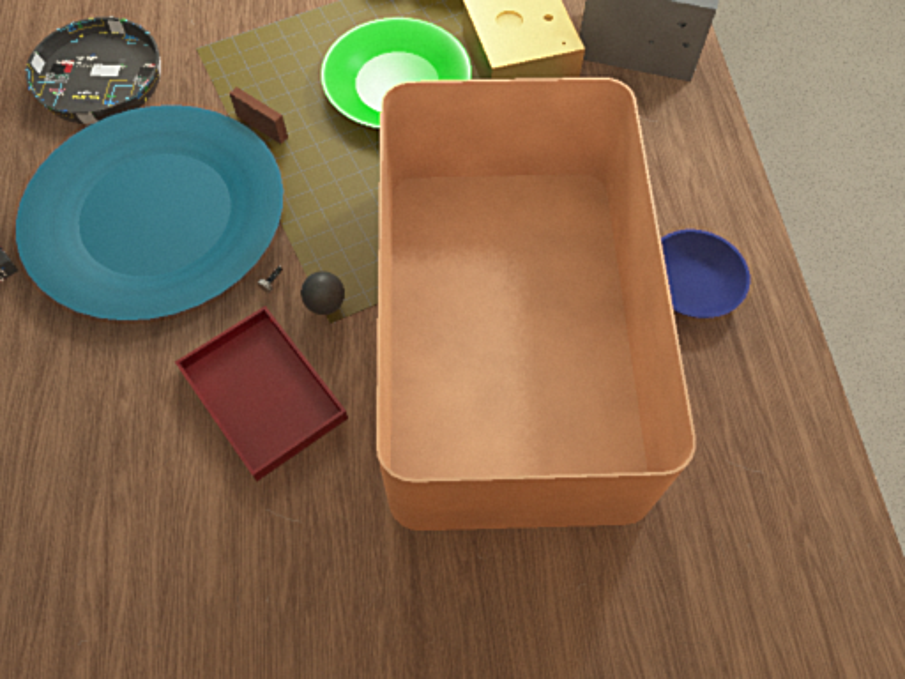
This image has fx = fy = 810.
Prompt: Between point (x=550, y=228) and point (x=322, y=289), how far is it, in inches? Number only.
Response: 9

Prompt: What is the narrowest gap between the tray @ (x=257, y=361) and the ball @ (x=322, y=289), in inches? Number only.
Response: 1

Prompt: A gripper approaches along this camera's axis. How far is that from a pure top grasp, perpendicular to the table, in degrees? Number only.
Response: 27

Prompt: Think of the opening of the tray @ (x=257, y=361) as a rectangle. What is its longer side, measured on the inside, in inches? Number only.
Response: 5

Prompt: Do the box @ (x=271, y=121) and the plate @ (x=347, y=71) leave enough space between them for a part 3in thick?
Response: no

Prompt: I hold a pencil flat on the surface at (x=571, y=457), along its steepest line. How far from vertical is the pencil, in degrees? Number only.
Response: 90

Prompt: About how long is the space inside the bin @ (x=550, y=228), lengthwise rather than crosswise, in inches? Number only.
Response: 14

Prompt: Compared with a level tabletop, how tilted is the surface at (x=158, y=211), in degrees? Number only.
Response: 0

